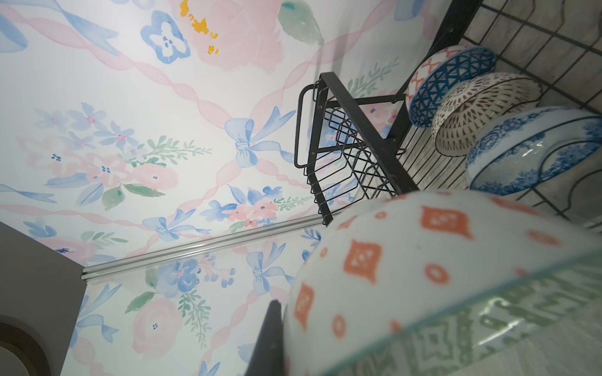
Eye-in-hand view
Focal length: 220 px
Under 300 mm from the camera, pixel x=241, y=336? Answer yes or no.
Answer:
no
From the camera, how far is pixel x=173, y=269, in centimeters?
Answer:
About 71.6 cm.
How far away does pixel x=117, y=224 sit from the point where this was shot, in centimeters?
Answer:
Around 56.6 cm.
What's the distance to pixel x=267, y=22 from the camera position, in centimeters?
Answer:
That's 32.6 cm.
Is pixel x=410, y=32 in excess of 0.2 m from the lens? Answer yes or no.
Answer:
yes
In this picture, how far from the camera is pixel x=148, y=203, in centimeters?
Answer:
Depth: 54.4 cm.
